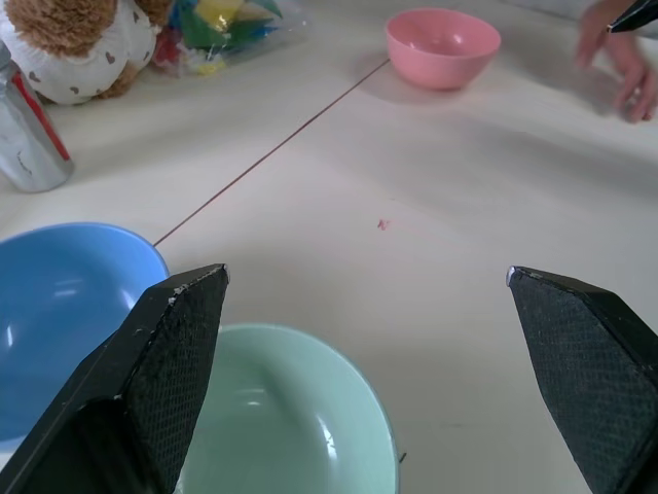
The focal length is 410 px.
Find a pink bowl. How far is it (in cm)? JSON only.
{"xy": [443, 45], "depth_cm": 46.5}
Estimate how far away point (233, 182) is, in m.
0.34
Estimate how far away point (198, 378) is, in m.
0.08
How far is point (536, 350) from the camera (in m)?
0.09
